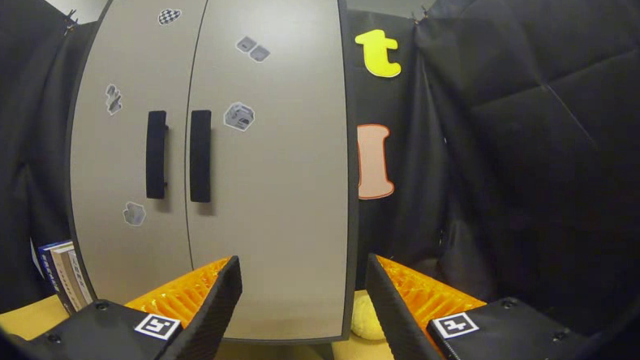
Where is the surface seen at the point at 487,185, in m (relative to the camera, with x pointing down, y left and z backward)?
(0.039, -0.591, -0.788)

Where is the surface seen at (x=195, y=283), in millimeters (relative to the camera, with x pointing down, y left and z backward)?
(61, 60, -111)

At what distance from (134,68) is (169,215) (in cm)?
29.6

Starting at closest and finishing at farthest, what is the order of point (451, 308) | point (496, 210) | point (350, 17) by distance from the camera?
point (451, 308) → point (496, 210) → point (350, 17)

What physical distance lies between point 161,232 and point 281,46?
1.293ft

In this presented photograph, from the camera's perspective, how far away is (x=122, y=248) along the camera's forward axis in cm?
34.5

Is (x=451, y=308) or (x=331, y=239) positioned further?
(x=331, y=239)

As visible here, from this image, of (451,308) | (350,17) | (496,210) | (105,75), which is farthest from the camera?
(350,17)

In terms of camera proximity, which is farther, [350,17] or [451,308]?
[350,17]

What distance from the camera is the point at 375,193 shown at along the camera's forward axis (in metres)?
1.06

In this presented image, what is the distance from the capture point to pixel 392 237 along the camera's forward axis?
1.08 meters

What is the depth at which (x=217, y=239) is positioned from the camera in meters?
0.37

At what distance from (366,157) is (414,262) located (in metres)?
0.59

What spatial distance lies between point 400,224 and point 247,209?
0.86 m

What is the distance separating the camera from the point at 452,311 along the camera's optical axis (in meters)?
0.09

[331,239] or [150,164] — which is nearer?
[150,164]

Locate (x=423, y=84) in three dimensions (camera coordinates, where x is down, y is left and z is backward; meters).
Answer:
(-0.481, -0.482, -1.055)

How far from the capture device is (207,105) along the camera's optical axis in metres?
0.35

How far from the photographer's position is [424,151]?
1073 mm

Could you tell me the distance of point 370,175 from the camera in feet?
3.44

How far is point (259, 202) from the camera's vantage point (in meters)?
0.37

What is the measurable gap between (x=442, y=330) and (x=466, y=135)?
0.96 meters

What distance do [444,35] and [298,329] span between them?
1.16 metres
